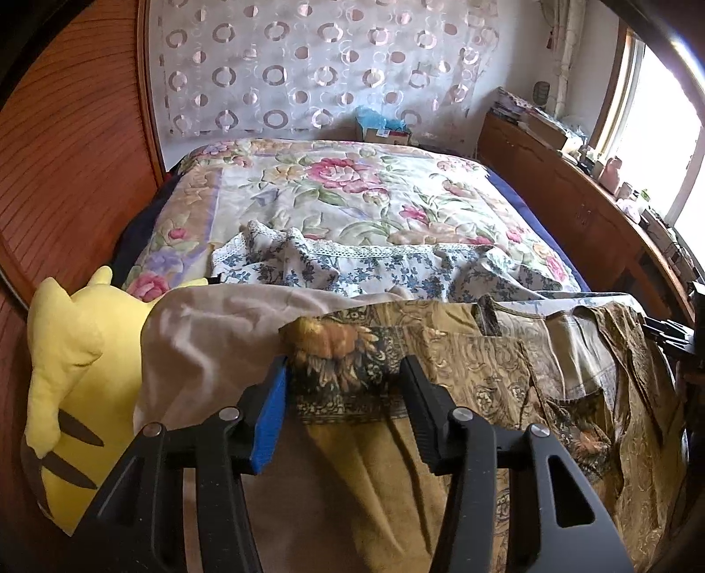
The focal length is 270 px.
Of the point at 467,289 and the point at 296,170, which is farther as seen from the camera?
the point at 296,170

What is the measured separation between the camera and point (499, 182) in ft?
3.583

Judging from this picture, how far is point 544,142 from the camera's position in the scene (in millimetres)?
1140

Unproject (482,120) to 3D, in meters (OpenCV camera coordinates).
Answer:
(1.054, -1.343, 1.569)

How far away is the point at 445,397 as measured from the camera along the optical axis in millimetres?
84

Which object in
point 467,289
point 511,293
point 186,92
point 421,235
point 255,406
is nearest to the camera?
point 255,406

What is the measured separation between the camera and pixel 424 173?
3.199ft

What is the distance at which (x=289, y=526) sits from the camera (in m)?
0.074

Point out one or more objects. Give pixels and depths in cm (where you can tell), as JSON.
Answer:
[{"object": "beige cloth", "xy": [207, 335], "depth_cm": 12.8}, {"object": "yellow plush toy", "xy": [66, 375]}, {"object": "crumpled blue-and-white lace-trimmed garment", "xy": [353, 265]}]

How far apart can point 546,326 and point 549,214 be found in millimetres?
1556

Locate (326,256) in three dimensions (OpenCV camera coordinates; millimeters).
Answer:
(-38, -83, 563)

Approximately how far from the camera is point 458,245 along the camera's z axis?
66.2 cm

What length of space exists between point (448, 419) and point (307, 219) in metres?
0.657

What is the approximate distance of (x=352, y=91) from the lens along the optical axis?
4.491 ft

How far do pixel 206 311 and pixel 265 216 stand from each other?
57.1 cm

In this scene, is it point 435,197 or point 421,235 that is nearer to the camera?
point 421,235

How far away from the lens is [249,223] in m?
0.610

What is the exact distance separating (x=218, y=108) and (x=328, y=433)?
1.865 m
